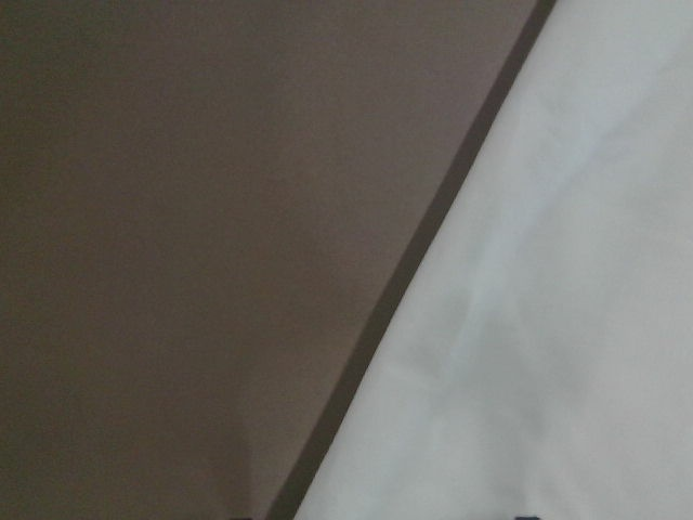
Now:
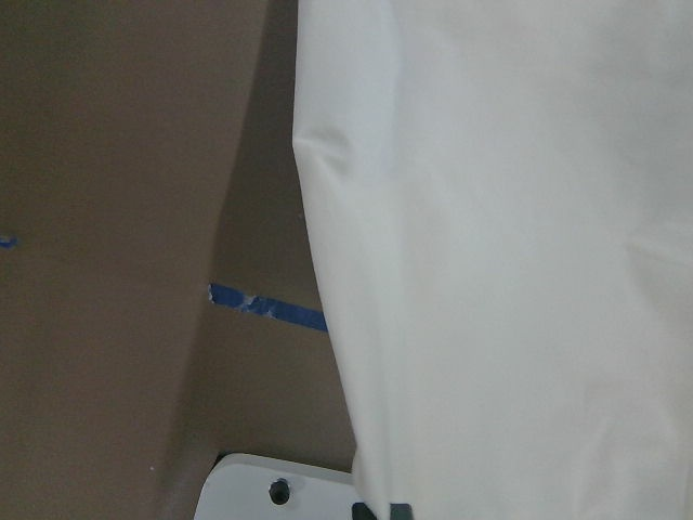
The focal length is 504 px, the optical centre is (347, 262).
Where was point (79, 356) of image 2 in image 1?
out of view
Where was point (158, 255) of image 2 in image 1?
out of view
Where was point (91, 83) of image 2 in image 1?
[12, 267]
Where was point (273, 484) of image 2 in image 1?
out of view
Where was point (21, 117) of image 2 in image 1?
out of view
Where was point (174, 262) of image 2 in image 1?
out of view
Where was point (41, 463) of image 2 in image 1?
out of view
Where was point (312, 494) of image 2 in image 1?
out of view
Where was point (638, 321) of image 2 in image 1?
out of view
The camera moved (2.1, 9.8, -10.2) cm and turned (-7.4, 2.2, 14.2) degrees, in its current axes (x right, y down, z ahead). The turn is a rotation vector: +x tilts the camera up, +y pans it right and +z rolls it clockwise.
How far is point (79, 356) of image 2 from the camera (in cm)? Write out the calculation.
Match in image 1: out of view, so can't triangulate
Depth by eye: about 26.2 cm
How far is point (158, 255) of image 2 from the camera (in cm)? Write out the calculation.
Match in image 1: out of view, so can't triangulate
Depth by eye: about 26.4 cm
